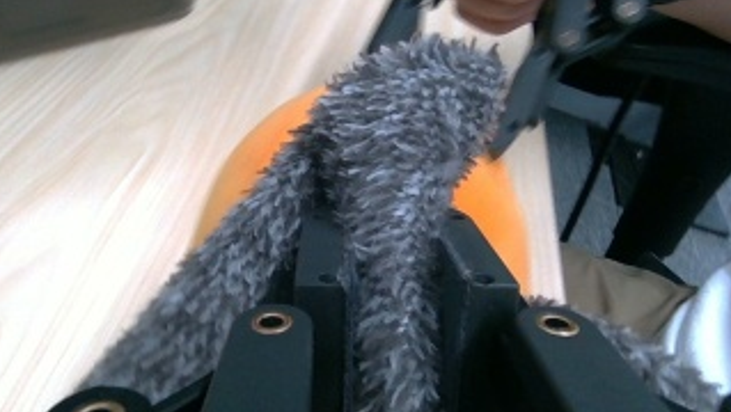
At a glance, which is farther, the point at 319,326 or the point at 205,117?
the point at 205,117

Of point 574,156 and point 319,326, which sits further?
point 574,156

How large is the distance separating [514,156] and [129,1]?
0.266m

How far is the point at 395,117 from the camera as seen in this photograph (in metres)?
0.092

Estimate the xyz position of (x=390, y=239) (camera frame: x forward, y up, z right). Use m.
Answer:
(0.085, -0.006, 0.004)

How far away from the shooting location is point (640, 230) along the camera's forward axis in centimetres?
52.0

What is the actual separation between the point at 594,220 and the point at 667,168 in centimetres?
86.1

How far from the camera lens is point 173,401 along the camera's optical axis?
0.065 m

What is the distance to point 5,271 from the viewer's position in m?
0.200

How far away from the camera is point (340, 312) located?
0.076 meters

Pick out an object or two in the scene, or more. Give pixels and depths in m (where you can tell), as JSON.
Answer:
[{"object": "orange plush", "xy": [255, 152]}, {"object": "grey cloth", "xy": [409, 131], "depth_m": 0.091}]

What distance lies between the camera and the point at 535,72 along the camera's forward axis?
0.559ft

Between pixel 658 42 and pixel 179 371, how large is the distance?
375mm

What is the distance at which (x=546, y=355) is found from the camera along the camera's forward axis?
6.5cm

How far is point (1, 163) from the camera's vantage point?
23.6 cm

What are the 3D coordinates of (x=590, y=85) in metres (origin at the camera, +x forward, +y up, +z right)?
(1.330, 0.314, 0.584)

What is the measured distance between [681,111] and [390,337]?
442 millimetres
